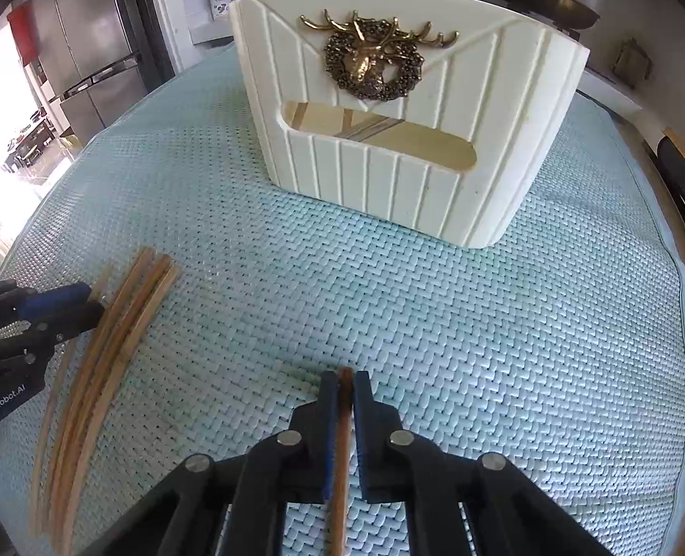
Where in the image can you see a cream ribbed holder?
(396, 193)

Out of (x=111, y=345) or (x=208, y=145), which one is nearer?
(x=111, y=345)

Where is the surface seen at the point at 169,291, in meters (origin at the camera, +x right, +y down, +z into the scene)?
(-0.100, 0.006, 0.151)

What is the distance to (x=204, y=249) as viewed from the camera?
0.165 m

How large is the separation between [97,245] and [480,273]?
27.4 centimetres

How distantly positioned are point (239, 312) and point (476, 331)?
0.386 ft

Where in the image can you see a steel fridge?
(92, 64)

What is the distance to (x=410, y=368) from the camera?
0.412 feet

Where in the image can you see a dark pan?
(541, 5)

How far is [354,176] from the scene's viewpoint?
150mm

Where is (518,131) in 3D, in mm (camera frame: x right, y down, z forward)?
(66, -57, 88)

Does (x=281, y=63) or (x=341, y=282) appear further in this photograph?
(x=341, y=282)

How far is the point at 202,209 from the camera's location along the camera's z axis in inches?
7.27

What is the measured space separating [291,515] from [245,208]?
17.3cm

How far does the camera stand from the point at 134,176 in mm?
219

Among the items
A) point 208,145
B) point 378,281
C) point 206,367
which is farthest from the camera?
point 208,145

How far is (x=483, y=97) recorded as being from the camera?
84 mm

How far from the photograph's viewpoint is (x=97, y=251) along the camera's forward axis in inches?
6.89

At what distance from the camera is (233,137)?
0.230 m

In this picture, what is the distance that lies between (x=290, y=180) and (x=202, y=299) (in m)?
0.088
